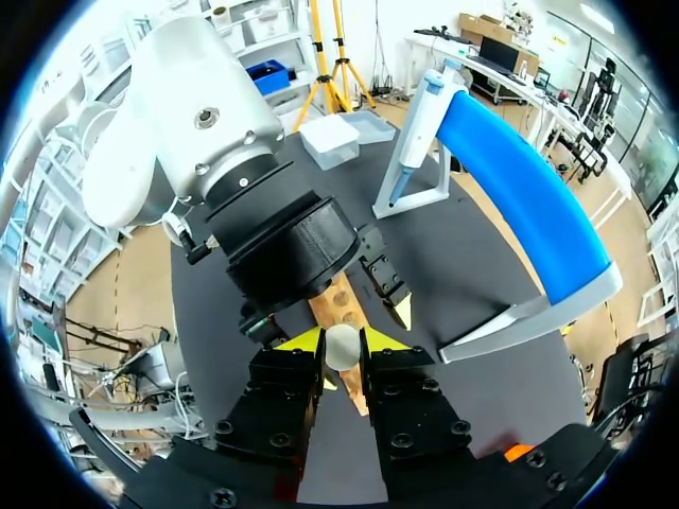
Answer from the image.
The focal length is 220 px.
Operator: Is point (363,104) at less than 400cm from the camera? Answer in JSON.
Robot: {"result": true}
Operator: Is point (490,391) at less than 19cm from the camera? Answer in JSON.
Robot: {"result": false}
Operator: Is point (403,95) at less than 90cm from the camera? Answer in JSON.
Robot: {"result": false}
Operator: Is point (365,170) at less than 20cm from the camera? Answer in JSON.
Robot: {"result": false}
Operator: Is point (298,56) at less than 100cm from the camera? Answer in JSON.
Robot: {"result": false}
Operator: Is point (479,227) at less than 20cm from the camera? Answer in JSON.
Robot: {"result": false}
